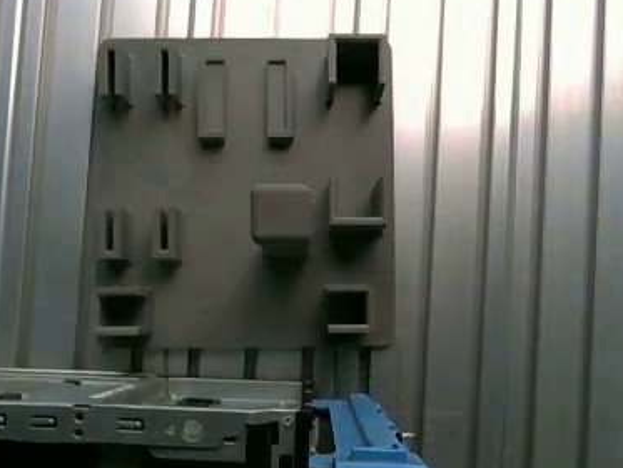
1. how far is the spot at (x=595, y=412) from the spot at (x=476, y=420) in real life
(in centimeters) Round it. Don't use digits.
nine centimetres
2. Give me the depth of the spot at (x=299, y=156). (in centimeters) Round it. Don't use digits.
forty-seven centimetres
3. What's the length of the vector from the spot at (x=602, y=388) to the spot at (x=590, y=9), in centimeters? Round it. Don't use digits.
twenty-eight centimetres
4. What's the camera's distance to the spot at (x=602, y=388), in centimeters? Round it. Don't use digits.
forty-six centimetres
